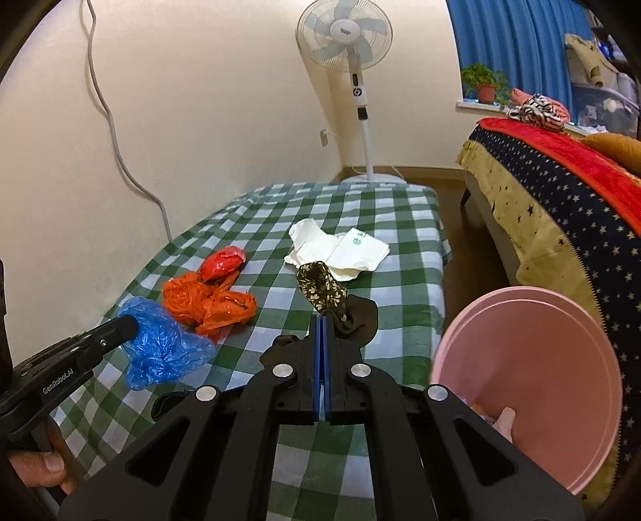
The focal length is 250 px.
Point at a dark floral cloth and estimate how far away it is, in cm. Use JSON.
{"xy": [323, 287], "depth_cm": 13.5}
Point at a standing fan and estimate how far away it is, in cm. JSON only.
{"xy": [357, 81], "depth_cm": 97.2}
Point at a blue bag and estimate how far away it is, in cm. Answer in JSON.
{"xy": [160, 349], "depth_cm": 15.1}
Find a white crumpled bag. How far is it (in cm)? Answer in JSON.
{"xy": [341, 249], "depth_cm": 30.3}
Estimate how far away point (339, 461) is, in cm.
12.9
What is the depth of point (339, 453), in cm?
13.4
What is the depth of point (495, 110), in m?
0.96
